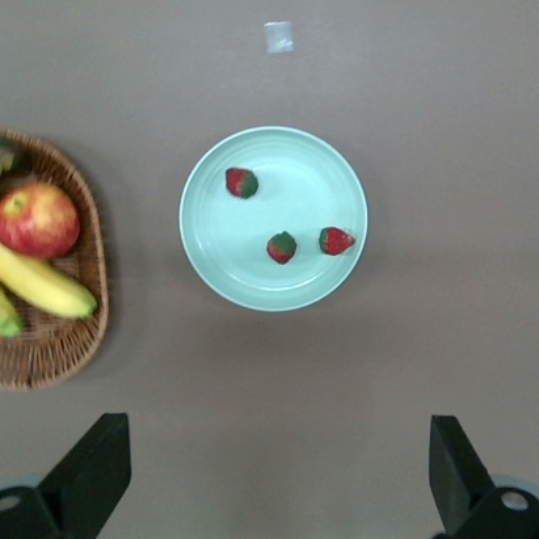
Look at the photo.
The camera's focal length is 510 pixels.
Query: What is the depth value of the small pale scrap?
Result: roughly 52.8cm
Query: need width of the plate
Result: roughly 19.9cm
